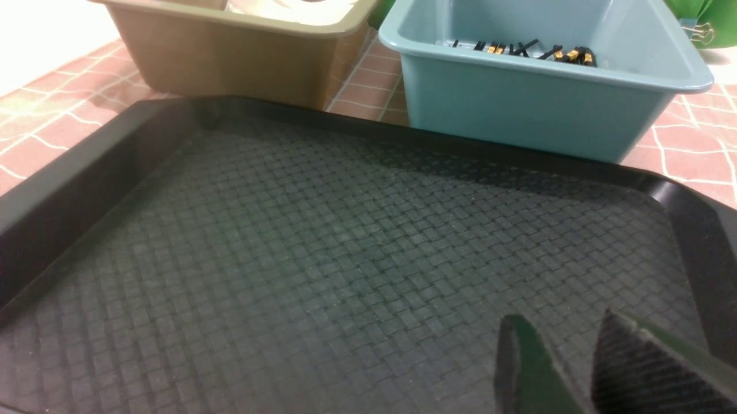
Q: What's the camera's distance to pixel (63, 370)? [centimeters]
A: Depth: 25.1 centimeters.
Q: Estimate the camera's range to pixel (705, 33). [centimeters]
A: Close to 59.2 centimeters.
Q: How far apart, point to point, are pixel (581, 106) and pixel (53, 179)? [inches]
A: About 13.7 inches, straight-line.
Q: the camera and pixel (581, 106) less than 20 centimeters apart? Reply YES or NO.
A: NO
